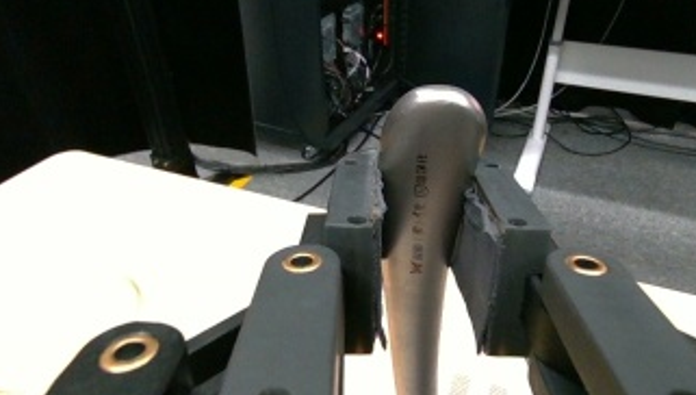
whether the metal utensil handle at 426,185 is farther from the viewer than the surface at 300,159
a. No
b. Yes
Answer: a.
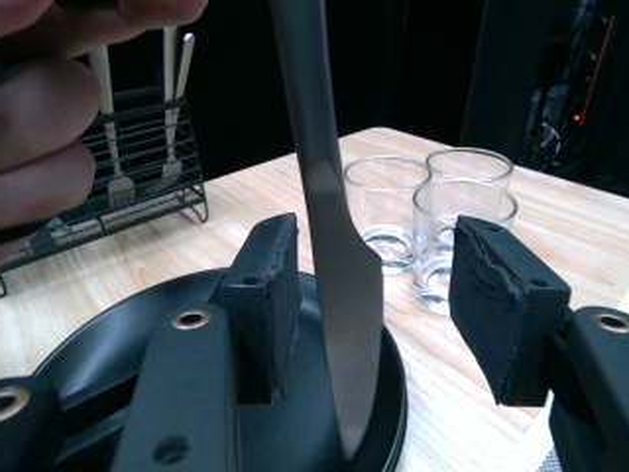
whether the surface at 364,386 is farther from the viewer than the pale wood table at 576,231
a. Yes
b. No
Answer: b.
